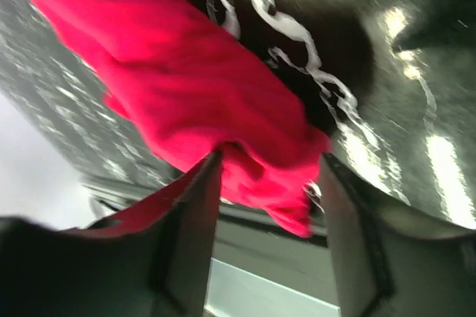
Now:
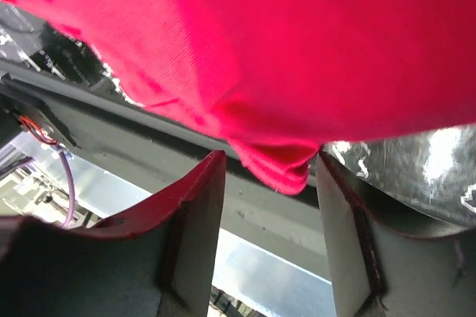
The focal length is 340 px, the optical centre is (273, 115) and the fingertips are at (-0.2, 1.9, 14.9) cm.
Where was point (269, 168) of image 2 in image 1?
[287, 221]
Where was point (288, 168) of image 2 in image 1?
[297, 219]
